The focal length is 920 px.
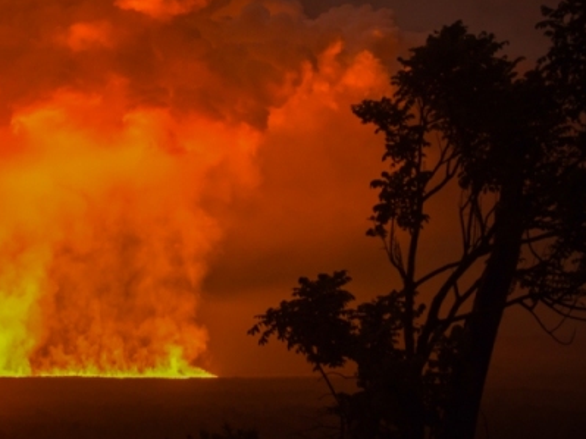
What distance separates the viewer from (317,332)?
16.1 metres

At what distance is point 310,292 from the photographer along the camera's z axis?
1634cm

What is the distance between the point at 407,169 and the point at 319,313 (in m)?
3.25

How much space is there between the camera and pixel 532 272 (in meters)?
16.9

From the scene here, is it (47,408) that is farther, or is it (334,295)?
(47,408)

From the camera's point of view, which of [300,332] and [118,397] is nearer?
[300,332]

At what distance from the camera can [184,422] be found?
6044cm

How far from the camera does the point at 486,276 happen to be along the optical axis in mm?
16801

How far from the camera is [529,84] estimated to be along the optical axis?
16.0m

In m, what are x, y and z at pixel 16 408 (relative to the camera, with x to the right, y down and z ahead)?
(-19.28, 13.28, 63.79)

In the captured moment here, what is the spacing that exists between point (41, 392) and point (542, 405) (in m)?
41.8

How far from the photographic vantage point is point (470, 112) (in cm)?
1611

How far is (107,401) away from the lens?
6968 cm

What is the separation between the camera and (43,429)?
55.9 metres

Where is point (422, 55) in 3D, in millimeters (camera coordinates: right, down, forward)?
(2226, -2855, 16188)

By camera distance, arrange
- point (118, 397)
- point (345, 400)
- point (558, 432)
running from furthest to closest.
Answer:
1. point (118, 397)
2. point (558, 432)
3. point (345, 400)

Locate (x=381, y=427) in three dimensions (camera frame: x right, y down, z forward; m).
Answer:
(1.39, 3.33, 15.29)

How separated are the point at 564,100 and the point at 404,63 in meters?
2.74

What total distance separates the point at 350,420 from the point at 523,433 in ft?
159

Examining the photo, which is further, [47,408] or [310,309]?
[47,408]

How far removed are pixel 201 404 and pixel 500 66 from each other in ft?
190

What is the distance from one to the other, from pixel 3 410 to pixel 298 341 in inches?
2043

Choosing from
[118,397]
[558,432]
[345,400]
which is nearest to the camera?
[345,400]
